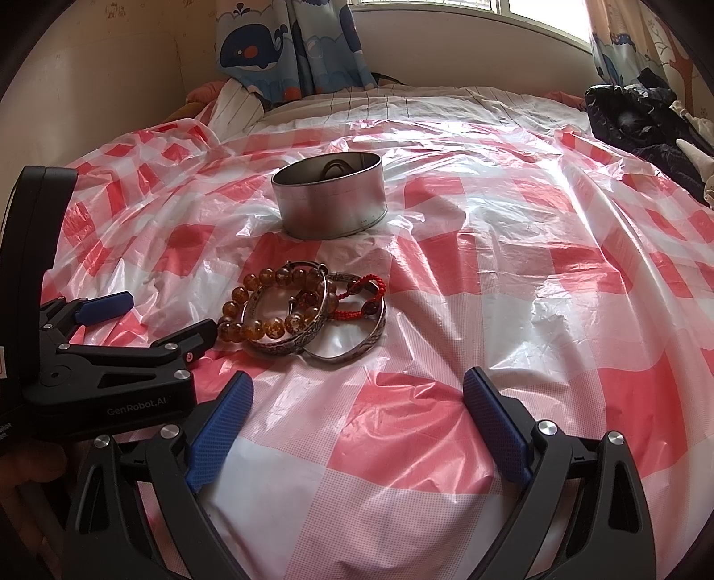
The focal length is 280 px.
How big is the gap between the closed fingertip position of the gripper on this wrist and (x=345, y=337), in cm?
2.3

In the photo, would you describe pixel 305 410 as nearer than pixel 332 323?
Yes

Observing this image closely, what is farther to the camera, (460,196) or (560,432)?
(460,196)

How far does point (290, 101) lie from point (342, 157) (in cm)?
77.4

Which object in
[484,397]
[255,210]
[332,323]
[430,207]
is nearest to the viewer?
[484,397]

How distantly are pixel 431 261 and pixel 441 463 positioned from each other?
0.393 feet

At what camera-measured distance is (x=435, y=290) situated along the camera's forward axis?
0.491 feet

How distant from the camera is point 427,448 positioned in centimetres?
8.4

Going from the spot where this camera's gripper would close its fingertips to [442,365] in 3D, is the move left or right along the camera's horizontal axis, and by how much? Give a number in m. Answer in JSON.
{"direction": "right", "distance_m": 0.038}

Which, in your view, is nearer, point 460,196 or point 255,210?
point 460,196

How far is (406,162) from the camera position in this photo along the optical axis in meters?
0.300

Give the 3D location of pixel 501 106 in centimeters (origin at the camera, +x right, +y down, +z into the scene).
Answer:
(40.0, -53.9, 55.1)

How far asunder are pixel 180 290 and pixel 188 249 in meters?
0.050

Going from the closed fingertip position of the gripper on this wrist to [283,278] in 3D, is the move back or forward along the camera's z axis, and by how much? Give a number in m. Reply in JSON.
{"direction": "forward", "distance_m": 0.046}

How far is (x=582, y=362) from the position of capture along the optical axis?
9.5 centimetres

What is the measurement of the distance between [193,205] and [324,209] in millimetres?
157

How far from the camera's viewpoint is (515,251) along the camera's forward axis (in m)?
0.158

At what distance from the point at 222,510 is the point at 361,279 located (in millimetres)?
136

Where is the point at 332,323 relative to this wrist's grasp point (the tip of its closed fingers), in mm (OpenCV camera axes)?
(-15, -23, 21)

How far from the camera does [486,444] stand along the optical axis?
81 millimetres

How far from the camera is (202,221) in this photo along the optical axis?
0.740ft

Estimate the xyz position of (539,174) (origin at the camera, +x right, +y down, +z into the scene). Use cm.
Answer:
(20.5, -14.2, 23.9)

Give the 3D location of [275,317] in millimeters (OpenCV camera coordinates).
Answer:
(-50, 11, 163)

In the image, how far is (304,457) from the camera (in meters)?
0.084

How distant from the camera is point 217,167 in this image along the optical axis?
342mm

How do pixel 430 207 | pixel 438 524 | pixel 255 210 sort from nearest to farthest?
pixel 438 524, pixel 430 207, pixel 255 210

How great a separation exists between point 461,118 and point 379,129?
0.936 ft
